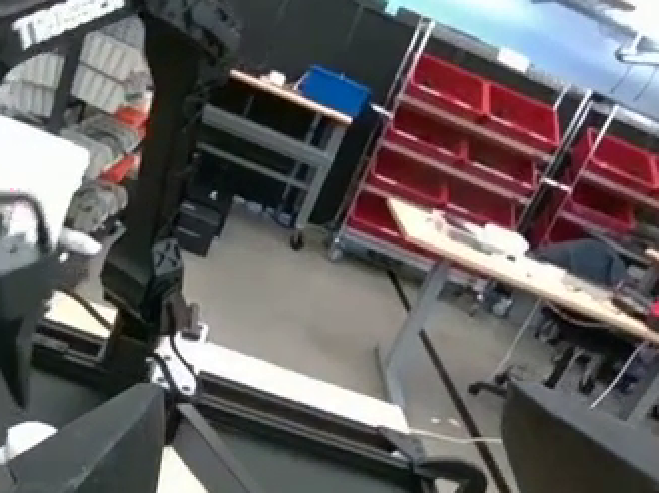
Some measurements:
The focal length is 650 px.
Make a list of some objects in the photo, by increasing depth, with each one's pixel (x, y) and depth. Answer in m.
- black office chair: [573, 337]; 3.085 m
- blue bin: [325, 87]; 4.200 m
- red storage bin: [413, 131]; 4.385 m
- red storage bin: [459, 93]; 4.388 m
- red shelving rack: [461, 143]; 4.404 m
- red storage bin: [393, 175]; 4.408 m
- red storage bin: [491, 161]; 4.455 m
- red storage bin: [465, 201]; 4.457 m
- red storage bin: [533, 123]; 4.471 m
- red storage bin: [619, 161]; 4.628 m
- red storage bin: [603, 209]; 4.643 m

